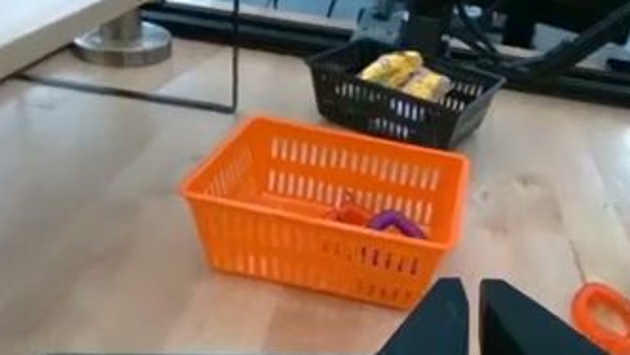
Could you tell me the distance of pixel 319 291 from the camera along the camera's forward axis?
370 millimetres

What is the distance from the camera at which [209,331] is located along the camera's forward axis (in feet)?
1.111

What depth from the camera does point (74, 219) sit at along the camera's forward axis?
42.2 cm

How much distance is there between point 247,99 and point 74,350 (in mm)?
338

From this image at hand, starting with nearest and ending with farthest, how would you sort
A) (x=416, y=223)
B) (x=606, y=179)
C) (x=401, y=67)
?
(x=416, y=223) < (x=606, y=179) < (x=401, y=67)

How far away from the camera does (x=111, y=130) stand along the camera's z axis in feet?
1.761

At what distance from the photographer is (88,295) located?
0.361 meters

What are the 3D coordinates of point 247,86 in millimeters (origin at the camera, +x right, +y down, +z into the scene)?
(-65, -92, 645)

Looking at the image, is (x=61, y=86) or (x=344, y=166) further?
(x=61, y=86)

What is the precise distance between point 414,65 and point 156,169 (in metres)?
0.259

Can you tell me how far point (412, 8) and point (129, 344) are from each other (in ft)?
1.577

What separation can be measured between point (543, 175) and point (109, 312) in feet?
1.189

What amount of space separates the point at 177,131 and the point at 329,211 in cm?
17.7

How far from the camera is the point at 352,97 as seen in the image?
1.801 feet

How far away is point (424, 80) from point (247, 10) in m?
0.344

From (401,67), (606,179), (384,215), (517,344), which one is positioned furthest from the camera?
(401,67)

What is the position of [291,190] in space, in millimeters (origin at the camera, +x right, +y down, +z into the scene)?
(-15, 10, 448)

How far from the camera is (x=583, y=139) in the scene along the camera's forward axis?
59.3 cm

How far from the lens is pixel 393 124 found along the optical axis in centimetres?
53.5

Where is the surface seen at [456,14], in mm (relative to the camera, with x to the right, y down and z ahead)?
(168, -193, 715)

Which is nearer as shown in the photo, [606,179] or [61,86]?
[606,179]

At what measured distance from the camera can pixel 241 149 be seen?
16.64 inches

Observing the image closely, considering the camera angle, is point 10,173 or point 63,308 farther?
point 10,173
